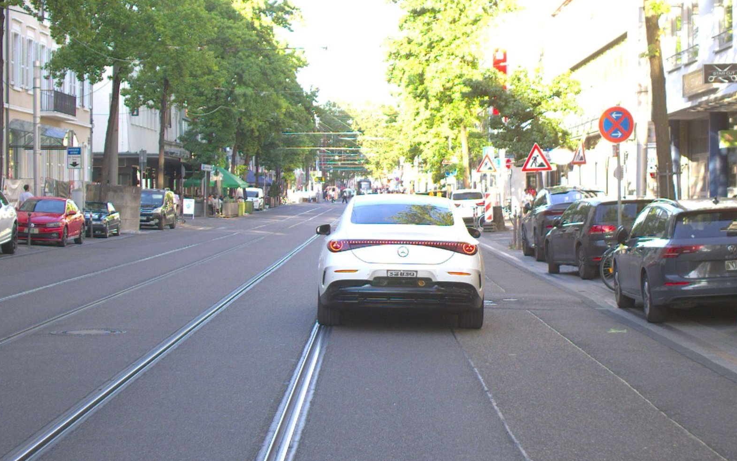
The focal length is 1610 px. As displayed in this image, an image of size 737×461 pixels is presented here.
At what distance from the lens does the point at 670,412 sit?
11446mm

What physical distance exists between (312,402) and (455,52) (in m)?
68.0

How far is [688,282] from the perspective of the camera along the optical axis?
723 inches

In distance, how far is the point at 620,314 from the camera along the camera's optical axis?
67.7 ft

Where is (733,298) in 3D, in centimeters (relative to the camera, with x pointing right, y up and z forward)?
(418, -77, 1848)

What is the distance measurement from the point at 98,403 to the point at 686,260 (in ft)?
29.2

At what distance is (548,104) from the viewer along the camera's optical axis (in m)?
44.7

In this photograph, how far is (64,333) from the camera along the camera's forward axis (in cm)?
1707

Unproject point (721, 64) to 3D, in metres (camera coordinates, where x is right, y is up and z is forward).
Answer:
(7.94, 3.71, 36.30)

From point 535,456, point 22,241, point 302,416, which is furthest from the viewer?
point 22,241

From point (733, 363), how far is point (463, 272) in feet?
9.71

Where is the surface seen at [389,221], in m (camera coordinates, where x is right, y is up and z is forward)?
(0.22, 0.10, 17.17)

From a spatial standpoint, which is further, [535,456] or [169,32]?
[169,32]

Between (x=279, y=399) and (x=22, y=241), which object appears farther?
(x=22, y=241)

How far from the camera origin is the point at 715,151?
49.6m

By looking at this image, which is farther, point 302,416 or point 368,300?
point 368,300

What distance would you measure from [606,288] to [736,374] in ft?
37.3

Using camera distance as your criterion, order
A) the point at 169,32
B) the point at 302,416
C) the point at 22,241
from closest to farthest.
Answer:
the point at 302,416
the point at 22,241
the point at 169,32

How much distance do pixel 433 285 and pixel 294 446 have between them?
674cm

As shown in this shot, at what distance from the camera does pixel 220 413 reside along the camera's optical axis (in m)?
11.1

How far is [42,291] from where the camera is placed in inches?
949

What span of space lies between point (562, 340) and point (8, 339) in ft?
18.7

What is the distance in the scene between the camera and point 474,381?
42.9ft
